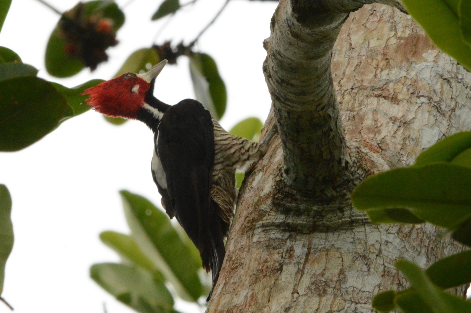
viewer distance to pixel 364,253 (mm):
657
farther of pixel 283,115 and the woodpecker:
woodpecker
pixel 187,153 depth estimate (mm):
1012
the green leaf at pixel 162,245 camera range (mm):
940
